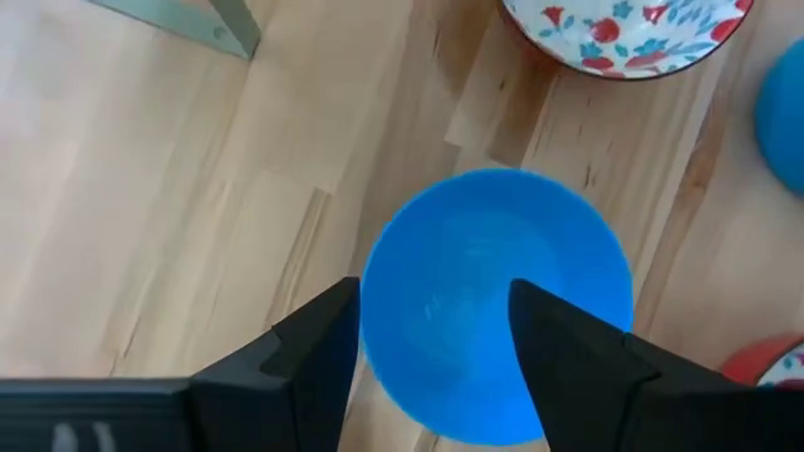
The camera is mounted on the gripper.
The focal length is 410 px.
lateral correction for the floral bowl @ (616, 38): right
forward reach from the fingertips to the floral bowl @ (616, 38): 134 millimeters
the blue bowl @ (495, 226) offset from the fingertips along pointing direction: 100 millimeters
